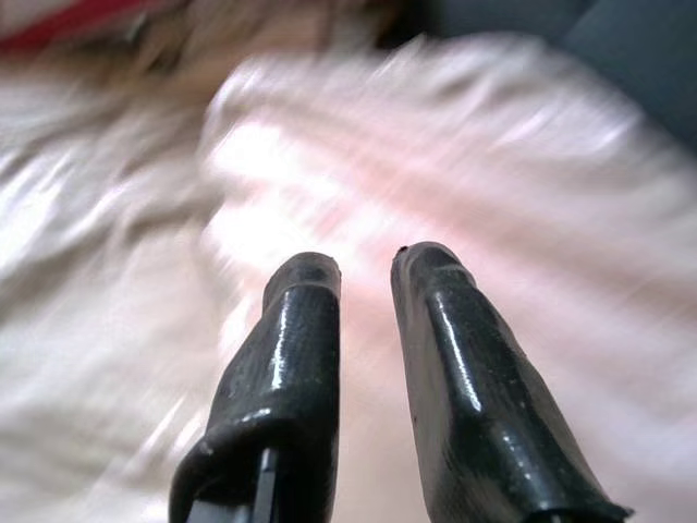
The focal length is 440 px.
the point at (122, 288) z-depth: 383 millimetres.
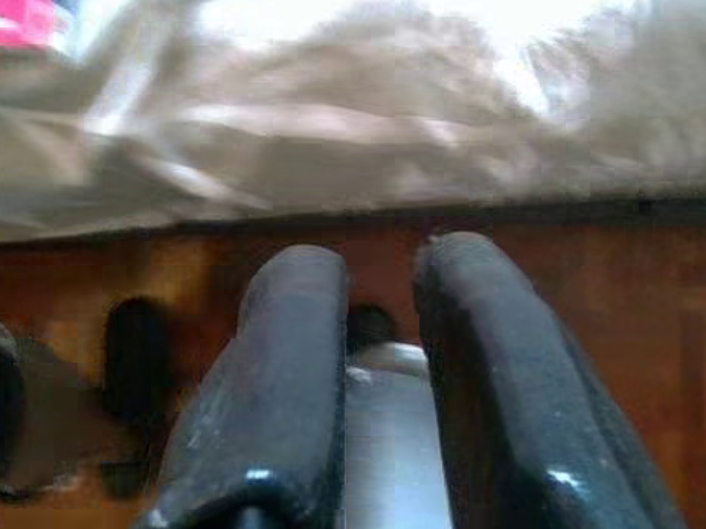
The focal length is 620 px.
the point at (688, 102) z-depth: 276 millimetres.
